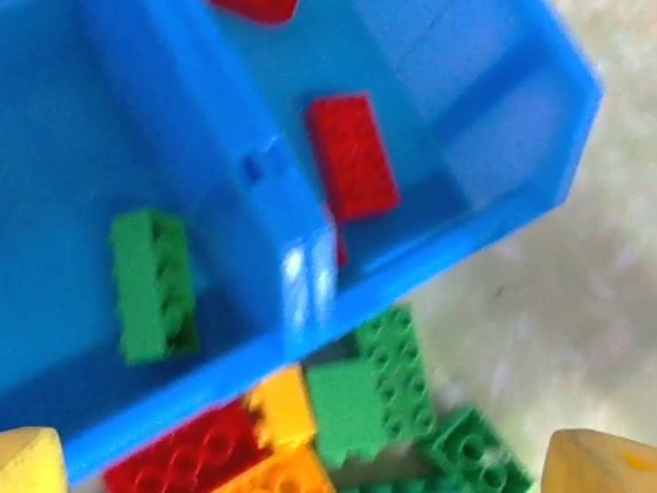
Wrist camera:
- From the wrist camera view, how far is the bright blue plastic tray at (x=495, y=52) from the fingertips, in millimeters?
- 255mm
